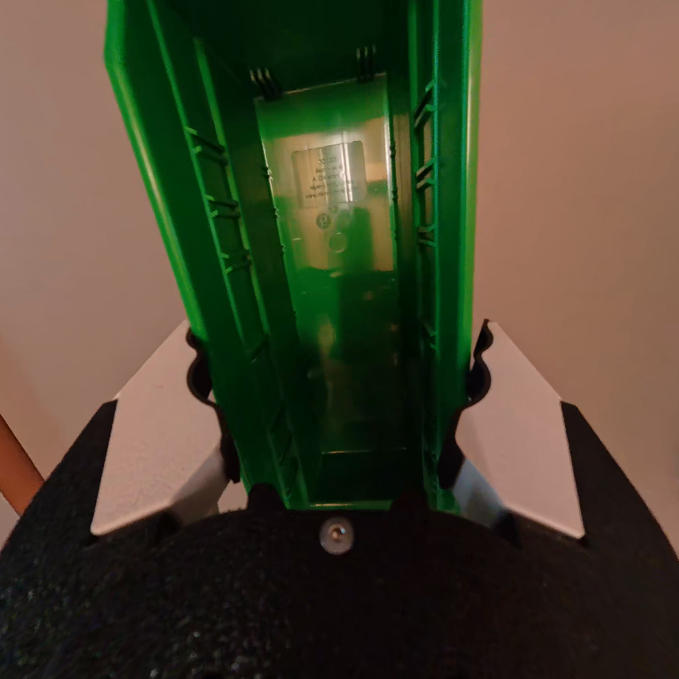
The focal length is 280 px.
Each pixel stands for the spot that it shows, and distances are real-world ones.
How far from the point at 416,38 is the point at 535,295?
0.161 meters

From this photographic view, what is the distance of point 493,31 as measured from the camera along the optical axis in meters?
0.149

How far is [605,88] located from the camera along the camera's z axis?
154mm

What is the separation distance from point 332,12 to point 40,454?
0.421 meters

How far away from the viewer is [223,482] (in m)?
0.071

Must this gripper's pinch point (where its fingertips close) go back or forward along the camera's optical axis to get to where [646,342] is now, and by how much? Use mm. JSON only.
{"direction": "forward", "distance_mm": 49}

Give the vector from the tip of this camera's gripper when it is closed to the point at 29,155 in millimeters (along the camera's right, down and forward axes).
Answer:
(-204, -106, 34)

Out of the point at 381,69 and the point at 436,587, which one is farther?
the point at 381,69

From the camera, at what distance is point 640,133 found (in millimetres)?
160

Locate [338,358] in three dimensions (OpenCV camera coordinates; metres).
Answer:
(-0.001, 0.014, 0.209)

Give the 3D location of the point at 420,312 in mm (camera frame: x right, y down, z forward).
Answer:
(42, -14, 147)

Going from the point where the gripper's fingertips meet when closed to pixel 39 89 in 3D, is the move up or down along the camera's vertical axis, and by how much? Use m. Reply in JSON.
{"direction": "up", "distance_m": 0.137}

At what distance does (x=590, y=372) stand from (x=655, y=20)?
0.657ft

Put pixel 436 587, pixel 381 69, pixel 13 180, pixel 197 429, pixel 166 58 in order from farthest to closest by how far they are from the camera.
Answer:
1. pixel 13 180
2. pixel 381 69
3. pixel 166 58
4. pixel 197 429
5. pixel 436 587

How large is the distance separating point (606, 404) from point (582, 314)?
8.1cm

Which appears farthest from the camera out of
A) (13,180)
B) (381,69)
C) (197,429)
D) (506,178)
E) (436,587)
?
(13,180)

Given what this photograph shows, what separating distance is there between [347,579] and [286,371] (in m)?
0.145

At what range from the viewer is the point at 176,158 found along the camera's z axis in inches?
4.07

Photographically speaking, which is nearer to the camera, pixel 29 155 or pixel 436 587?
pixel 436 587

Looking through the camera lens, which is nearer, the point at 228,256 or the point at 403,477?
the point at 228,256

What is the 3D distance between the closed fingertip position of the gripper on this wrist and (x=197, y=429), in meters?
0.095

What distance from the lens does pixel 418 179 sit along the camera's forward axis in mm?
126

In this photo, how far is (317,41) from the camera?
12.8 centimetres

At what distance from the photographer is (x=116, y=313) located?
22.4 cm

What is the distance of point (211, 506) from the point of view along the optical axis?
0.228ft

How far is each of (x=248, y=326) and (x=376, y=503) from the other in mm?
160

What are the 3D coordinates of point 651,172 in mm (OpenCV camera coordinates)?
(182, -97, 166)
